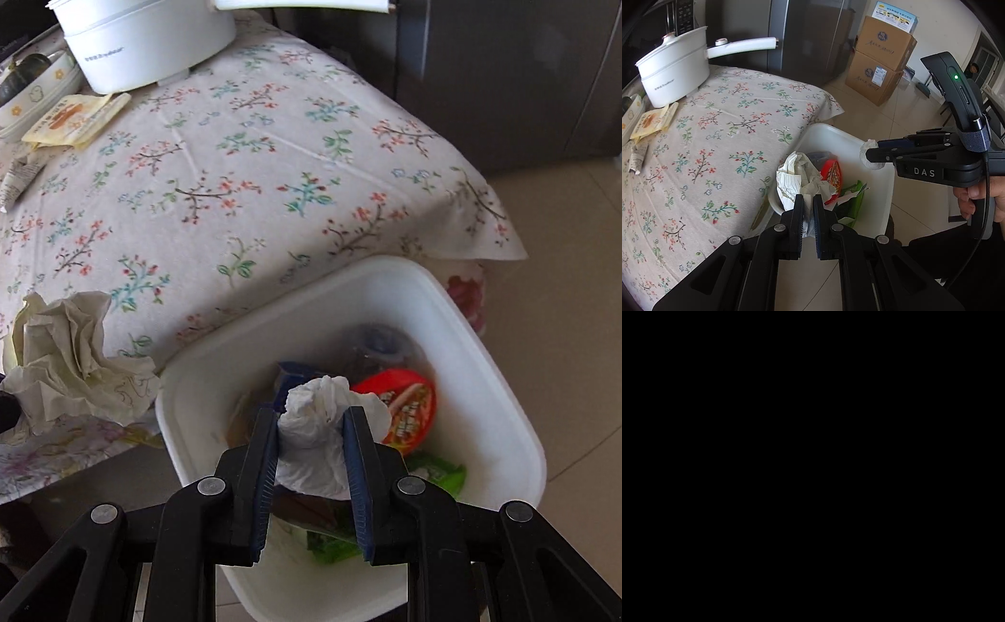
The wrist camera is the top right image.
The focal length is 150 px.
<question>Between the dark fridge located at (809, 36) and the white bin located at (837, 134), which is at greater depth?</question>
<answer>Looking at the dark fridge located at (809, 36) and the white bin located at (837, 134), the one further back is the dark fridge.</answer>
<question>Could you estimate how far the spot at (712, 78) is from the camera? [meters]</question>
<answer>From the viewpoint of this photo, the spot at (712, 78) is 0.318m away.</answer>
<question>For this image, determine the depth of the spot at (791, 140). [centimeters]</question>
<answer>Measured from the camera, the spot at (791, 140) is 22.8cm away.</answer>
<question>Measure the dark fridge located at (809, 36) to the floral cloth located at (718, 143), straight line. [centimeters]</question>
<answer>distance from the dark fridge located at (809, 36) to the floral cloth located at (718, 143) is roughly 54.5cm</answer>
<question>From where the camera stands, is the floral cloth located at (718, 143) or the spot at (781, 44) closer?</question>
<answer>Comparing the floral cloth located at (718, 143) and the spot at (781, 44), the smaller distance from the camera belongs to the floral cloth located at (718, 143).</answer>
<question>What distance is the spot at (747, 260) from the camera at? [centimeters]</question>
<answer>The spot at (747, 260) has a depth from the camera of 6.1cm.</answer>
